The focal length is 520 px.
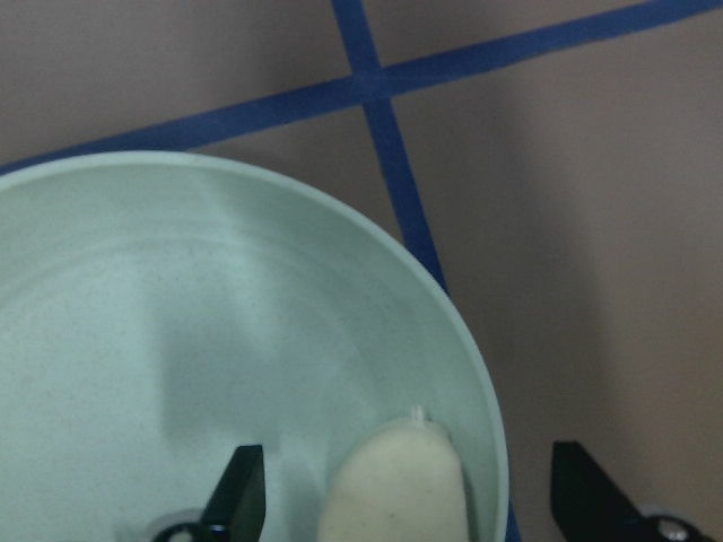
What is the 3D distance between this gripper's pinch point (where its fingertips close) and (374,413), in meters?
0.02

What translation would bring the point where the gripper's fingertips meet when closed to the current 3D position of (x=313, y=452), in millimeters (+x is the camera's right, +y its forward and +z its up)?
(-29, 10, -1)

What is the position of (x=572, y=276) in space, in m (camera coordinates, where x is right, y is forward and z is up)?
(0.074, 0.188, -0.002)

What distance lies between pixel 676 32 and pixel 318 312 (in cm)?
16.7

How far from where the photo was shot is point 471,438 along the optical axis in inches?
6.46

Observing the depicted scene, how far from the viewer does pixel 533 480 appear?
7.41 inches

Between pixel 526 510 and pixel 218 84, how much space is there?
18.1 centimetres

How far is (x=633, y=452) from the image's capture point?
0.639 feet

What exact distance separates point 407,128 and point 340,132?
2.3cm

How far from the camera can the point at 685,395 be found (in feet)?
0.65

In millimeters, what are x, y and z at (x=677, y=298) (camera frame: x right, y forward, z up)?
(117, 196, -11)

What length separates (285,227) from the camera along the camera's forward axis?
0.16 m

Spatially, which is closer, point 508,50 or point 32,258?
point 32,258

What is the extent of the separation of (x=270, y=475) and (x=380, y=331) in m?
0.06

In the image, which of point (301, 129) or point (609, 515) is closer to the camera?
point (609, 515)

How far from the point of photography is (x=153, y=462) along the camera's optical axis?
0.16 metres

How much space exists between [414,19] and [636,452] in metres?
0.17

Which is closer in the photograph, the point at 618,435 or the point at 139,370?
the point at 139,370

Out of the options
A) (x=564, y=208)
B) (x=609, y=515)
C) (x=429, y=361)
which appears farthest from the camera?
(x=564, y=208)

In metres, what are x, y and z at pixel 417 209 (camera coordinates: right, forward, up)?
(0.017, 0.177, 0.021)

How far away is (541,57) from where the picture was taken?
183mm

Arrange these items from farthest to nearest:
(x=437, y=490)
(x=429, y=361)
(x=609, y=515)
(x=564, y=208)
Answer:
(x=564, y=208) > (x=429, y=361) > (x=437, y=490) > (x=609, y=515)

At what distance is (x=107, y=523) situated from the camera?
0.525 feet

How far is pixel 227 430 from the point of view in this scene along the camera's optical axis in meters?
0.17

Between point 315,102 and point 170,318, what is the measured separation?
8.3 centimetres

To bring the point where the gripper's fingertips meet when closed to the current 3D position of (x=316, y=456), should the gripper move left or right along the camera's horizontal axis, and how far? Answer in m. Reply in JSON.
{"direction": "left", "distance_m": 0.028}

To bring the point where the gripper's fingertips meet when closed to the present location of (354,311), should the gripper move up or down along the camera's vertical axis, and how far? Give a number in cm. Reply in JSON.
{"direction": "up", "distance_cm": 4.5}
